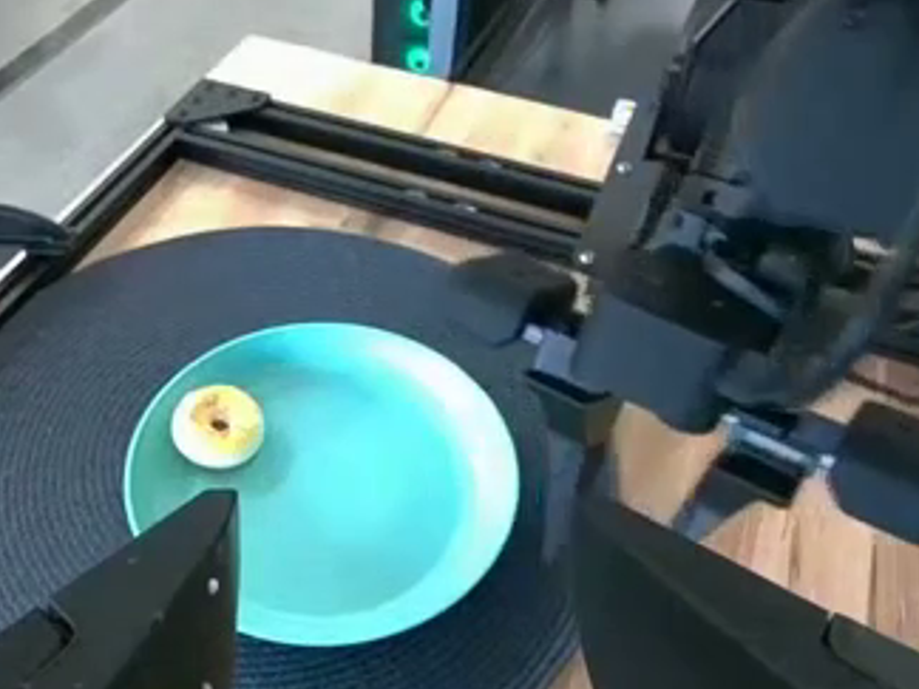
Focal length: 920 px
To line up the gripper with the yellow donut, which way, right or left, should the yellow donut be moved in the camera's view?
Right
Which side, right or left, should the arm veer to deliberately nudge the yellow donut?
Left
